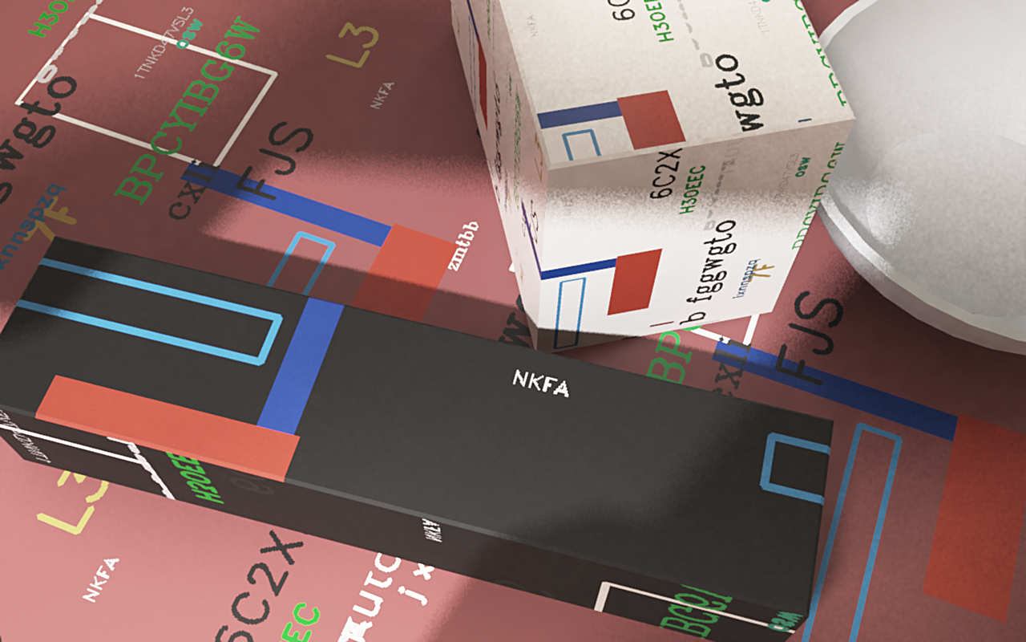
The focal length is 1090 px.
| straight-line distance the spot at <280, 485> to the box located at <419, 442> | 1.2 inches |
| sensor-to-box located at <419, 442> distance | 9.3 inches |
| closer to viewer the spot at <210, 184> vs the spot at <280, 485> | the spot at <280, 485> |
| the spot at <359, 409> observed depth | 9.4 inches |
